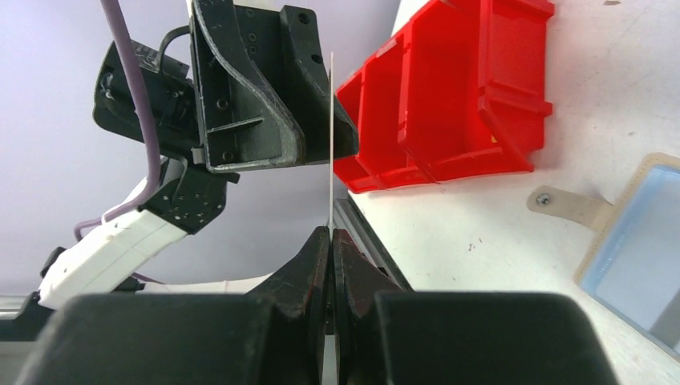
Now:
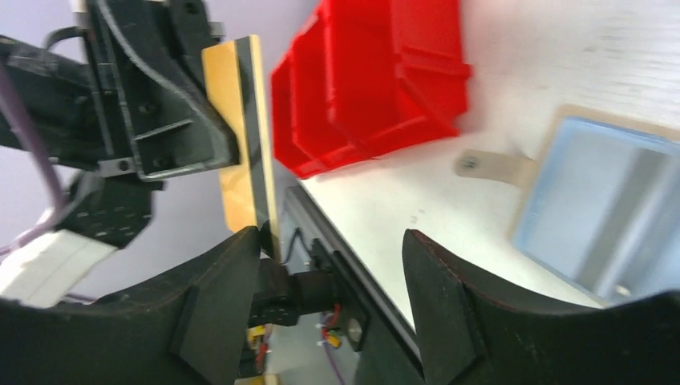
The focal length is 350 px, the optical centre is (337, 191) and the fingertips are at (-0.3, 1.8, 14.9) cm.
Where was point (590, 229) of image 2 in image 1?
[674, 285]
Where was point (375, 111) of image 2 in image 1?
[444, 138]
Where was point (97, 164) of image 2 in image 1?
[189, 151]
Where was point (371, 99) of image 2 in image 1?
[442, 125]
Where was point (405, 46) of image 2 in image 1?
[490, 80]
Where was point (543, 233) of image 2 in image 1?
[618, 280]
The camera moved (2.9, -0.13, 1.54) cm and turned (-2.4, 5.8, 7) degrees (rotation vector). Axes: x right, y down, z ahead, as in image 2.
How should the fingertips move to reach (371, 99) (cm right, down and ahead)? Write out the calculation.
In image 1: (442, 125)
Lens distortion: small
With the camera's turn undone = (442, 125) rotated by (2.4, -5.8, -7) degrees = (396, 101)
Parallax in x = 396 - 371 = 25 px
Pixels from centre = 396 - 337 = 59 px
Depth = (focal length × move right - pixels from centre × move ahead) / parallax = (350 × 2.9 - 59 × 1.54) / 25 = (1015 - 90.86) / 25 = 924.14 / 25 = 37.0 cm
Right of the camera = (x - centre x) × depth / focal length = (371 - 337) × 37.0 / 350 = 3.6 cm
Down from the camera = (y - centre y) × depth / focal length = (99 - 191) × 37.0 / 350 = -9.7 cm
Offset = (right, down, depth) - fingertips = (3.6, -9.7, 37.0) - (-0.3, 1.8, 14.9) = (3.9, -11.5, 22.1) cm
Between the fingers? no
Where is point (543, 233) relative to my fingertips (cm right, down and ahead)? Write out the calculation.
In image 1: (618, 280)
Lens distortion: small, but the shift is too small to rely on once the turn is undone
Estimated depth ≈ 23.3 cm
Right of the camera ≈ 13.9 cm
Down from the camera ≈ 2.8 cm
Offset = (right, down, depth) - fingertips = (13.9, 2.8, 23.3) - (-0.3, 1.8, 14.9) = (14.2, 1.0, 8.4) cm
Between the fingers? no
